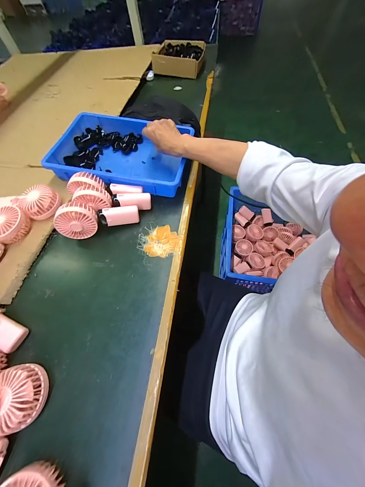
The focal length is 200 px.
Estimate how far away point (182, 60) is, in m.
0.832
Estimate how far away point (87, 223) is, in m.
0.439
